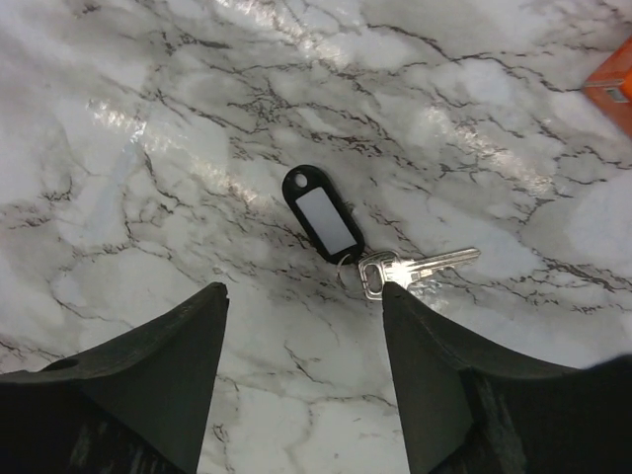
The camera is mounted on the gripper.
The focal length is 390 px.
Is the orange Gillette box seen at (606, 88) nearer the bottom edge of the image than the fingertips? No
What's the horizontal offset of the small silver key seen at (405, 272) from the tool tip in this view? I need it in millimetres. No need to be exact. 45 mm to the right
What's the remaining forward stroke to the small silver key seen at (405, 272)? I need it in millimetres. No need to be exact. 20 mm
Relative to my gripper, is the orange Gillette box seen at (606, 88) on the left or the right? Right
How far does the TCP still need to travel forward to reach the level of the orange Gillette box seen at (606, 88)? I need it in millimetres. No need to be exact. 40 mm
